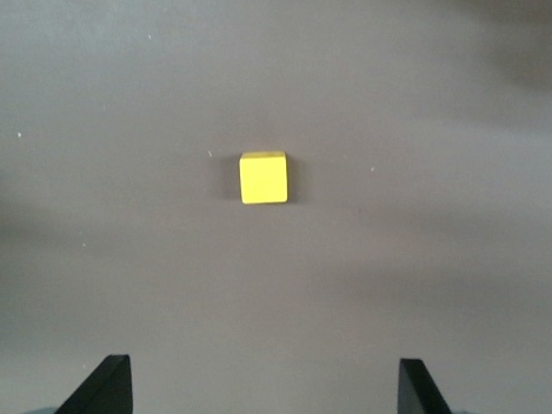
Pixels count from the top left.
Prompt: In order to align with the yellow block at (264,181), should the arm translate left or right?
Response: Left.

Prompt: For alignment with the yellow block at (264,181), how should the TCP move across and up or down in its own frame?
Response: Left by 2.4 centimetres, then up by 4.5 centimetres.

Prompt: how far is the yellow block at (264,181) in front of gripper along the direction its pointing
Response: 33.5 centimetres.

